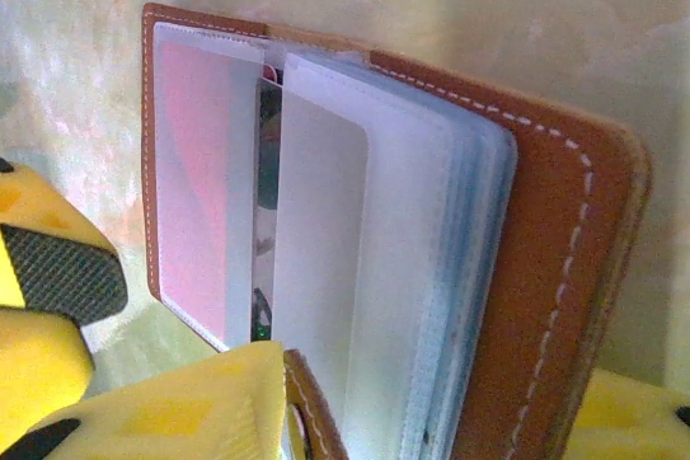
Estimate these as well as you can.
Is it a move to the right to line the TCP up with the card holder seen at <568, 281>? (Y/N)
Y.
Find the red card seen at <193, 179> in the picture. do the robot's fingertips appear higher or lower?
Lower.
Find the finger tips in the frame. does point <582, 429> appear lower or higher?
Lower.
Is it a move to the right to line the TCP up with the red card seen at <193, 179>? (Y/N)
N.
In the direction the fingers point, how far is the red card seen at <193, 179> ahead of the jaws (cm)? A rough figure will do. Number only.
5
